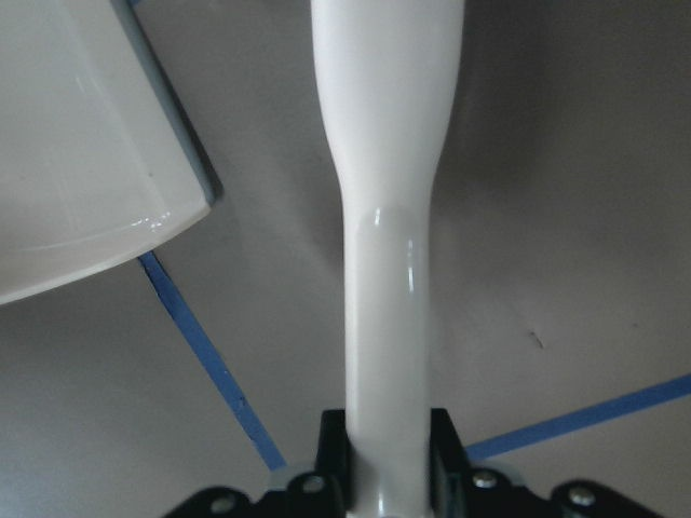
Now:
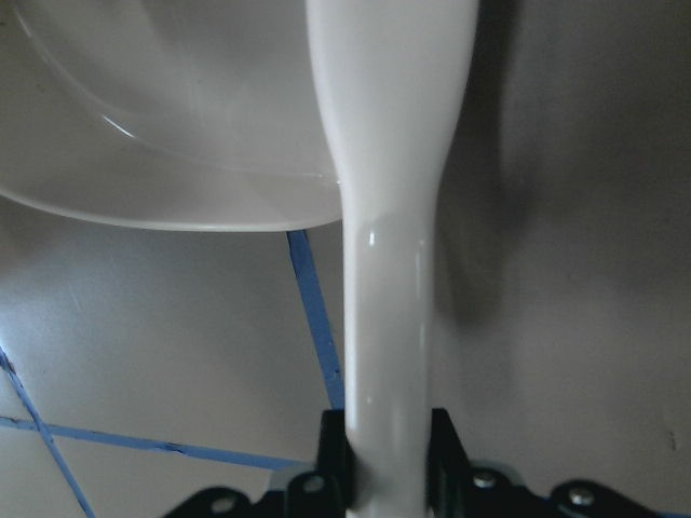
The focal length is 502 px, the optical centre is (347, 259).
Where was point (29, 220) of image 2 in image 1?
out of view
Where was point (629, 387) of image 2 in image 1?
[478, 307]
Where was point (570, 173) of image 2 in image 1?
hidden
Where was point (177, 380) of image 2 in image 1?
[98, 474]
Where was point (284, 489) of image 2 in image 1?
on the gripper
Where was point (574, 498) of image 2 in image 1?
on the gripper
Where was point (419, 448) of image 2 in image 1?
moved
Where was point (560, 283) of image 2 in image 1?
hidden
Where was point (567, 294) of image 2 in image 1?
hidden
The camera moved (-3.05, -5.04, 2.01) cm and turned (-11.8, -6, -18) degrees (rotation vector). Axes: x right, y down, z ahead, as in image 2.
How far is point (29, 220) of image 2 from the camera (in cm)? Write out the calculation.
Match in image 1: out of view, so can't triangulate
Estimated depth: about 25.5 cm
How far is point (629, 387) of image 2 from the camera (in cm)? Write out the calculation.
Match in image 1: (478, 307)
Lens distortion: small
Without the rotation = (478, 307) rotated by (11.8, 6, 18) degrees = (528, 252)
Shift in y = 252 - 387 = -135 px
Pixels from centre = 252 - 259 = -7 px
Depth = (focal length * move down - pixels from centre * move ahead) / shift = (502 * (-5.04) - (-7) * 2.01) / (-135) = (-2530.08 - (-14.07)) / (-135) = -2516.01 / (-135) = 18.6 cm
